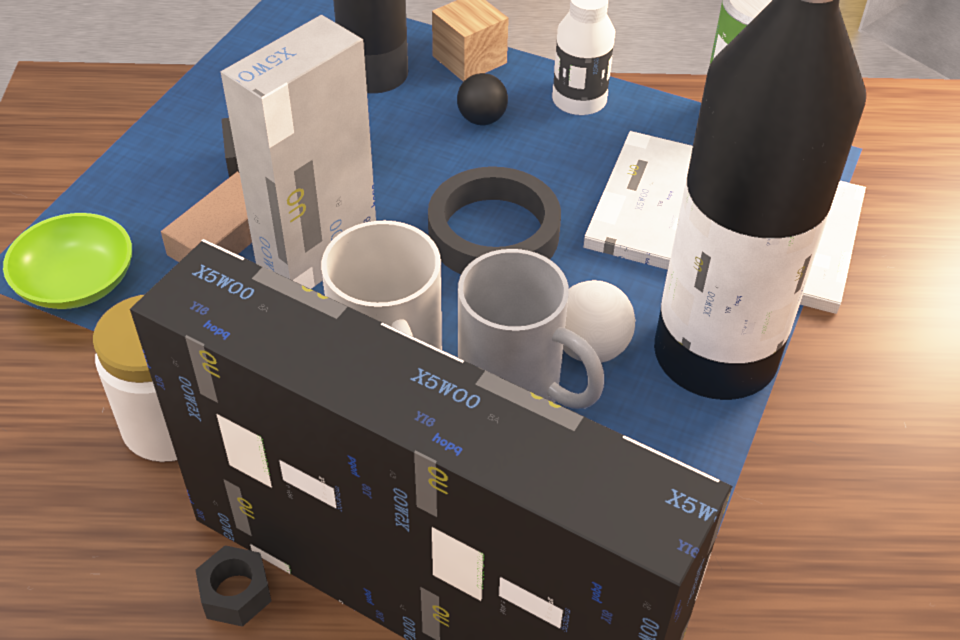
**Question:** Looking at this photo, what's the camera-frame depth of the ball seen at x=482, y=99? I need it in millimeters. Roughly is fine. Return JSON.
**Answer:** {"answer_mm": 955}

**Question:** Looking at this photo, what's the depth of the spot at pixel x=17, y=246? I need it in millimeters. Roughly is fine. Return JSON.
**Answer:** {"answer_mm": 853}

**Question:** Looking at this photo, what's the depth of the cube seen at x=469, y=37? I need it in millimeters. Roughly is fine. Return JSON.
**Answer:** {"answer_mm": 993}

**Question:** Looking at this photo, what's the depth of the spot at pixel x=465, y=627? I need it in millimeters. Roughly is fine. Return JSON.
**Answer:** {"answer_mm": 626}

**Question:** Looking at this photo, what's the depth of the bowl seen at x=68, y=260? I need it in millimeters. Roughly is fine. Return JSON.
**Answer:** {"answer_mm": 871}

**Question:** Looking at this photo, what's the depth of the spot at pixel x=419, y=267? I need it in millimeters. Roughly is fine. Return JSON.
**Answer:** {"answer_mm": 781}

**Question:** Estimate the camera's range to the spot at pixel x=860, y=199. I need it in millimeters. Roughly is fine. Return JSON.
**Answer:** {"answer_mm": 917}

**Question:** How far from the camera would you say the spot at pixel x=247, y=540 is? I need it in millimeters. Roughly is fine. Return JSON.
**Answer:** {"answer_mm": 708}

